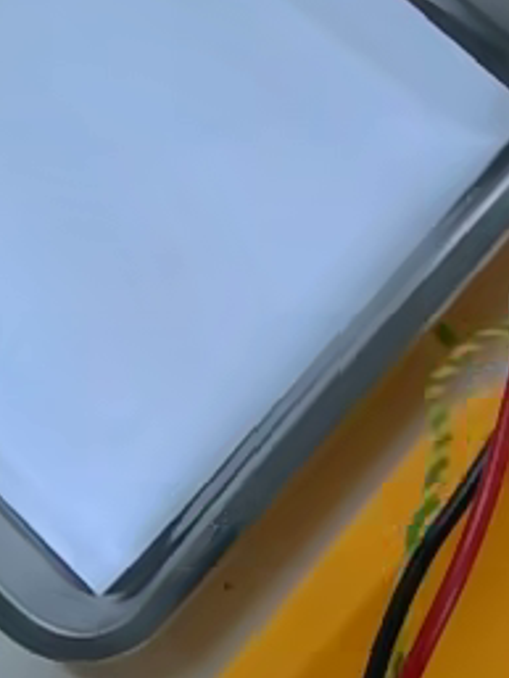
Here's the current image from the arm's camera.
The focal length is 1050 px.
Along the viewing direction, how far away is the surface at (98, 236), in cm? Format: JSON
Answer: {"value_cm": 36.0}
What's the straight distance from the surface at (67, 481) over to the surface at (64, 352), in cm? Format: JSON
Answer: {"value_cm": 4.4}
Does the surface at (61, 671) lie beyond 20 centimetres of the camera? Format: JSON
Answer: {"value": true}
Guess how far the surface at (64, 352) is from the lens. Give it in cm. Format: JSON
Answer: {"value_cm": 36.0}
depth of the surface at (278, 560)
Give it in cm. Format: JSON
Answer: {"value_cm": 34.0}
Quick check: how far is the surface at (61, 671) from the surface at (278, 560), in cm? Format: JSON
Answer: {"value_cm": 8.7}
Measure the surface at (330, 180) to the surface at (265, 457), straight line. Give it in cm. Format: JSON
Answer: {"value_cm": 9.3}
For this image, determine the depth of the surface at (330, 180). Give it in cm. Format: JSON
Answer: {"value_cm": 34.2}
